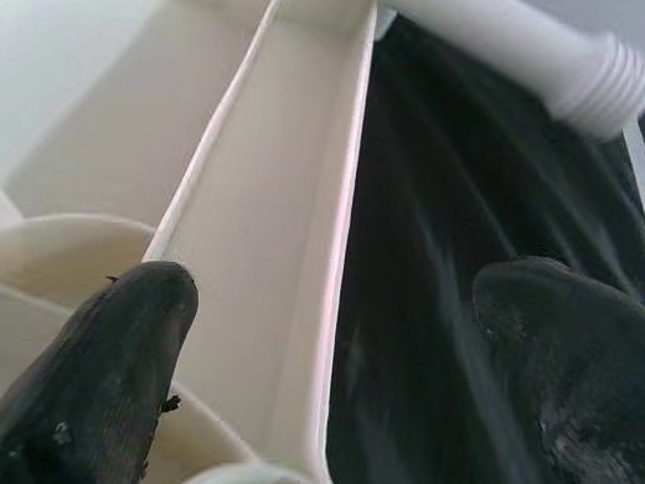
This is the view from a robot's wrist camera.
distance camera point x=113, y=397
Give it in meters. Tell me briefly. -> Measured from the camera, point x=113, y=397 is 0.064 meters away.
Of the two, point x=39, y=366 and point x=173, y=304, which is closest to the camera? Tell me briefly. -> Weighing point x=39, y=366 against point x=173, y=304 for camera distance, the nearer is point x=39, y=366.
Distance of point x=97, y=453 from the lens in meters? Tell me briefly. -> The distance from the camera to point x=97, y=453 is 0.060 meters.
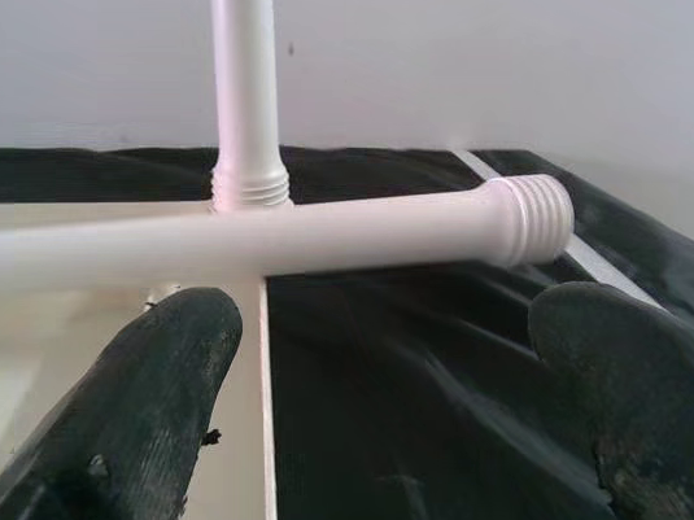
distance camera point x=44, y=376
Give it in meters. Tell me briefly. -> Measured from the camera, point x=44, y=376 is 0.219 meters away.
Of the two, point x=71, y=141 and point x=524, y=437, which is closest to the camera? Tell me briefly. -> Weighing point x=71, y=141 against point x=524, y=437 for camera distance, the nearer is point x=524, y=437.
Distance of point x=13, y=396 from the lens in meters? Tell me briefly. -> The distance from the camera to point x=13, y=396 is 0.214 meters.
